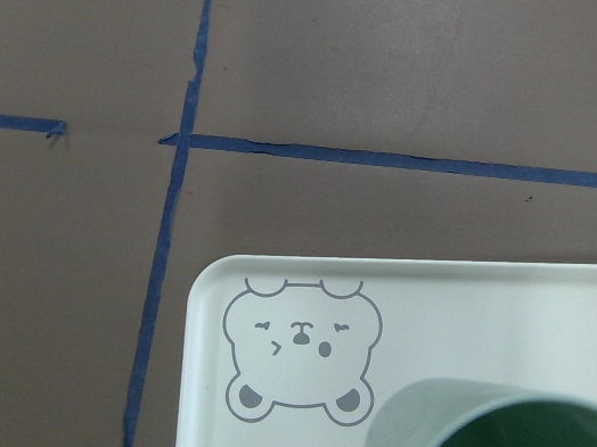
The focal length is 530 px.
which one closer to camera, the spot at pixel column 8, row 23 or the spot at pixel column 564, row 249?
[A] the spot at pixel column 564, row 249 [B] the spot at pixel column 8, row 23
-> A
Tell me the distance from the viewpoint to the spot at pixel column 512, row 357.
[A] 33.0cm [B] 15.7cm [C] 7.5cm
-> A
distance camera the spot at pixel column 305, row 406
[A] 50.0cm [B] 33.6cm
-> B
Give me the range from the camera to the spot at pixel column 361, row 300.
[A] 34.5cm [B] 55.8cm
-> A
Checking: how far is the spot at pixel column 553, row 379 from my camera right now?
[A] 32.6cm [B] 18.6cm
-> A
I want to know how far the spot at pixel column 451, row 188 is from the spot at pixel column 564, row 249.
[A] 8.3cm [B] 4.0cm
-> A
